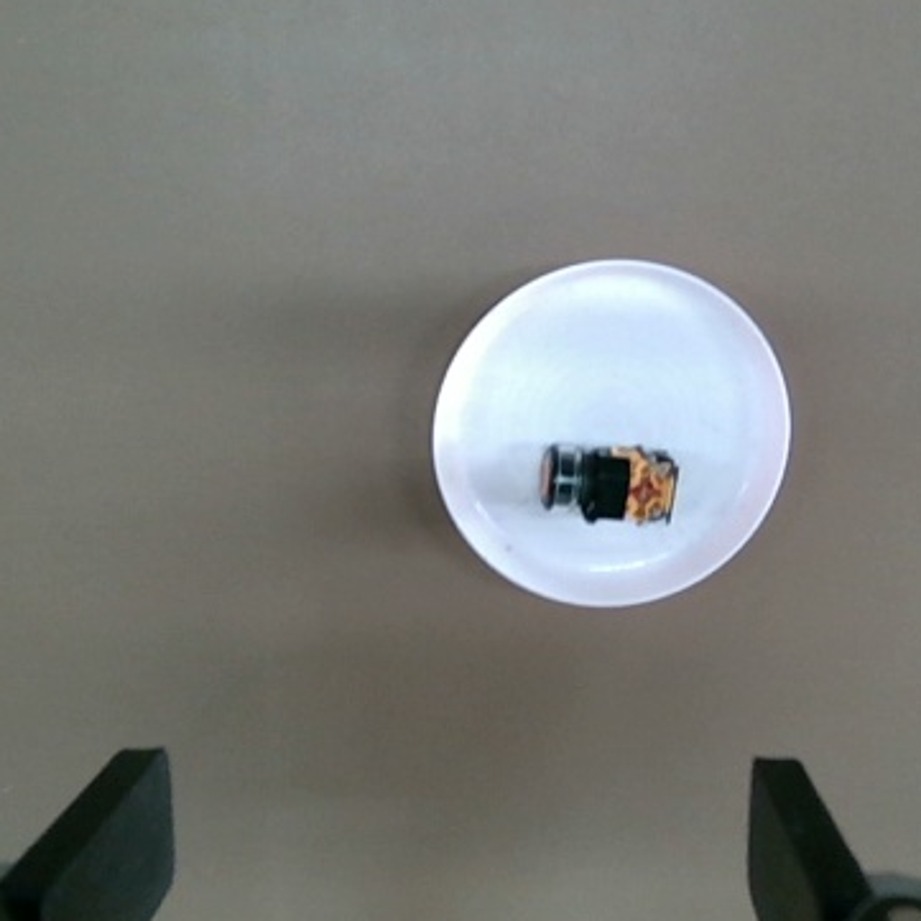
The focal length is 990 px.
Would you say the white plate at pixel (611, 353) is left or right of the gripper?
right
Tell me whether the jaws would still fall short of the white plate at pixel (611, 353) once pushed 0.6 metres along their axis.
no
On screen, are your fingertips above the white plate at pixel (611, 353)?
no
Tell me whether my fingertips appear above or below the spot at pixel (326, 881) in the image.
above
